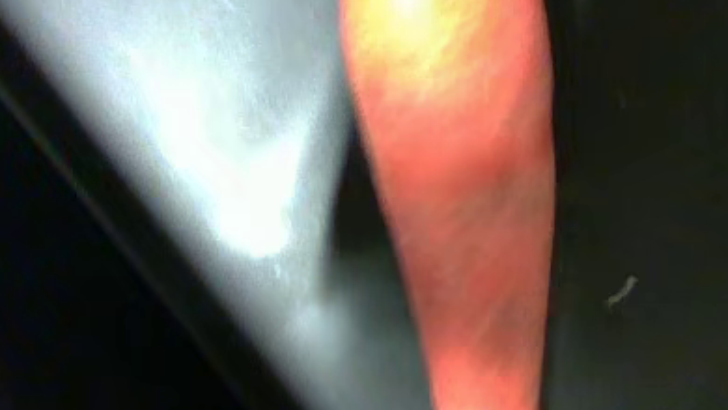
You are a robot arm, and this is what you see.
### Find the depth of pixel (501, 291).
11.2 cm

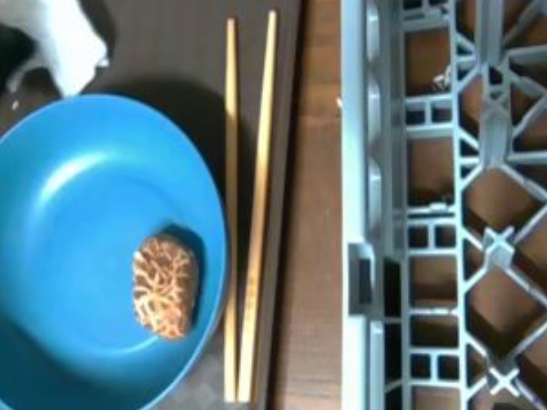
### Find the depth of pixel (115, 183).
40.0 cm

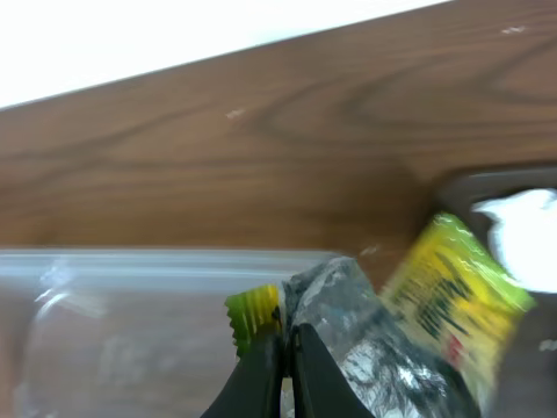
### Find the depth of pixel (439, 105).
32.3 cm

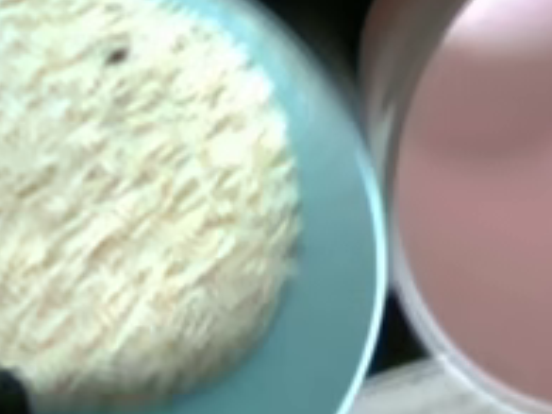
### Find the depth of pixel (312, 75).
15.1 cm

